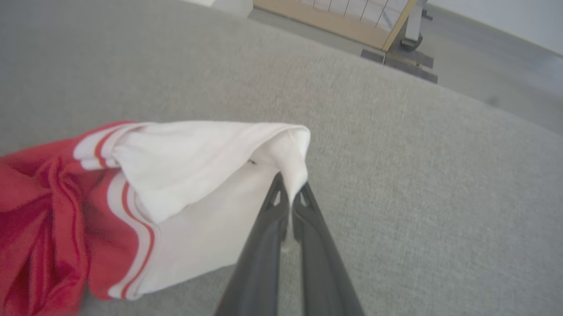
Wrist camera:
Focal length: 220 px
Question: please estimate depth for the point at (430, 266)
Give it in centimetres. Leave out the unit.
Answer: 15.1

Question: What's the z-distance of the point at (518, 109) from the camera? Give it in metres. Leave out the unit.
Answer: 0.658

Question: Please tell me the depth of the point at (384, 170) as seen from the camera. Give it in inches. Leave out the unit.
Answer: 6.9

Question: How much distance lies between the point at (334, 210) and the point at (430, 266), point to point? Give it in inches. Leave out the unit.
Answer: 3.0

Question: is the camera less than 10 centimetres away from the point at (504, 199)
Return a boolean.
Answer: False

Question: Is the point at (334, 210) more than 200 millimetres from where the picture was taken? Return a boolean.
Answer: False

